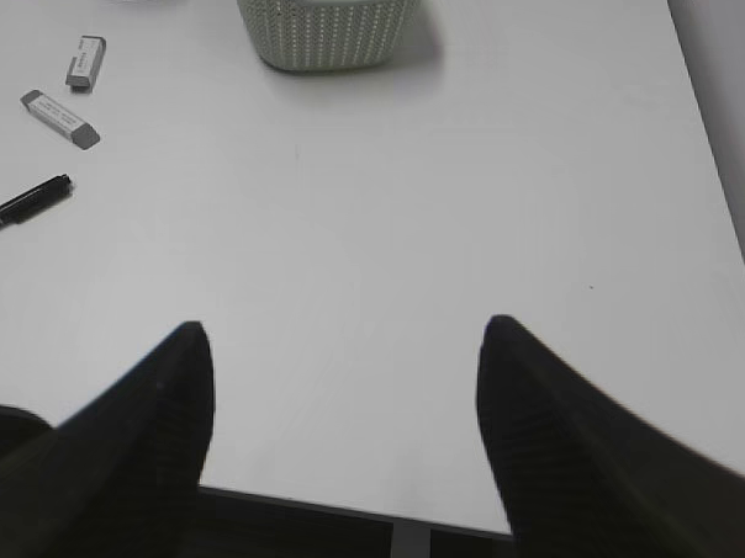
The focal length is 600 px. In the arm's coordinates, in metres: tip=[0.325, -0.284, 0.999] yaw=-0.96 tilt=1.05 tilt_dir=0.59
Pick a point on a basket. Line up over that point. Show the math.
Basket: at (313, 19)
Going straight down, the gripper lands at: (321, 552)
Error right in the picture ≈ -0.013 m
Error up in the picture ≈ 0.339 m
Picture right, in the arm's axes = (cos(yaw), sin(yaw)) = (cos(-0.96), sin(-0.96)) = (0.574, -0.819)
Picture up, in the arm's axes = (-sin(yaw), cos(yaw)) = (0.819, 0.574)
Move = error right × picture right + error up × picture up = -0.013 × (0.574, -0.819) + 0.339 × (0.819, 0.574) = (0.270, 0.205) m
New position = tip + move = (0.325, -0.284) + (0.270, 0.205) = (0.595, -0.079) m
Length of the move = √(0.270² + 0.205²) = 0.339 m
Already lined up (within 0.02 m)? 0.339 ≥ 0.02, so no
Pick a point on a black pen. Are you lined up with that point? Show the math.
Black pen: at (48, 194)
Going straight down, the gripper lands at: (321, 552)
Error right in the picture ≈ -0.181 m
Error up in the picture ≈ 0.209 m
Picture right, in the arm's axes = (cos(yaw), sin(yaw)) = (cos(-0.96), sin(-0.96)) = (0.574, -0.819)
Picture up, in the arm's axes = (-sin(yaw), cos(yaw)) = (0.819, 0.574)
Move = error right × picture right + error up × picture up = -0.181 × (0.574, -0.819) + 0.209 × (0.819, 0.574) = (0.067, 0.268) m
New position = tip + move = (0.325, -0.284) + (0.067, 0.268) = (0.392, -0.016) m
Length of the move = √(0.067² + 0.268²) = 0.276 m
Lined up (within 0.02 m)? 0.276 ≥ 0.02, so no
